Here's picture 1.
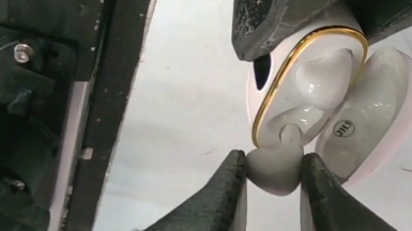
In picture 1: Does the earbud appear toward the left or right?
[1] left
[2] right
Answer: [2] right
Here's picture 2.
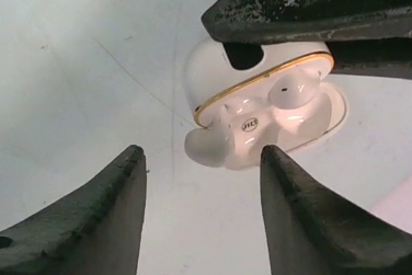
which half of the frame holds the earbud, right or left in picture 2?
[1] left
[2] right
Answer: [2] right
